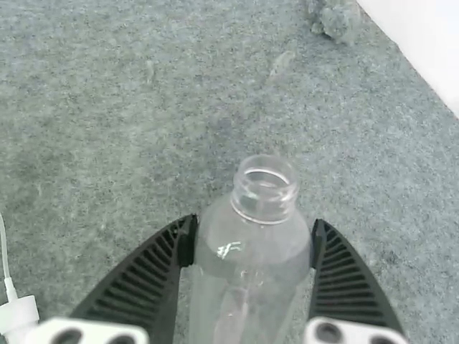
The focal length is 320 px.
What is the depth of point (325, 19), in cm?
37.5
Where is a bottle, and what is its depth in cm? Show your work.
Location: (252, 254)
Edge pixels: (195, 247), (310, 253)
Size in pixels = sqrt((310 - 195)**2 + (253 - 247)**2) = 115 px
Actual size ~ 4.5 cm
Depth = focal length * actual size / size in pixels = 320 * 4.5 / 115 = 12.5 cm
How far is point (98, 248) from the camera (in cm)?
24.9
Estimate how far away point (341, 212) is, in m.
0.31
